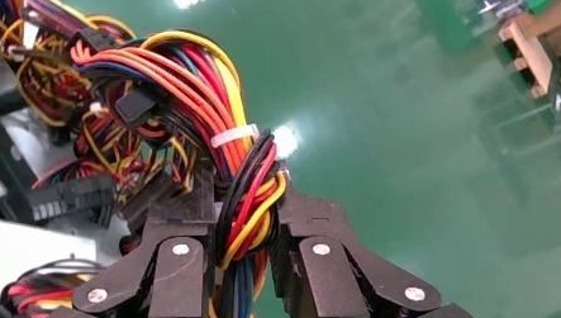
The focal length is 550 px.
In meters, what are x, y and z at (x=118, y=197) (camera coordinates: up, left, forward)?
(-0.023, 0.101, 0.333)

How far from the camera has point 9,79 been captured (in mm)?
335

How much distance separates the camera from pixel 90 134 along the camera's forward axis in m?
0.33

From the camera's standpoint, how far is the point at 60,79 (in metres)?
0.34

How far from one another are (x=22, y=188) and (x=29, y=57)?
8.0 cm

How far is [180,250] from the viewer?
11.3 centimetres

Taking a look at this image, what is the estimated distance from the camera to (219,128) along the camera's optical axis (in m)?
0.14

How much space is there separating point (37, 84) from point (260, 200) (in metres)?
0.26

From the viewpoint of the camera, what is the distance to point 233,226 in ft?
0.43

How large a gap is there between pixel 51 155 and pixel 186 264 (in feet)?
0.87

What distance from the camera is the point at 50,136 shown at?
0.34m

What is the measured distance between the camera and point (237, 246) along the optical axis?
0.431 feet

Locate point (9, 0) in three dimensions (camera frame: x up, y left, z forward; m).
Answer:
(0.093, 0.158, 0.306)

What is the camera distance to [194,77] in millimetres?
144

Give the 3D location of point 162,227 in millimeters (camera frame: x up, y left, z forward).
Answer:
(-15, 27, 121)

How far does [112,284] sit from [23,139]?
0.870 ft
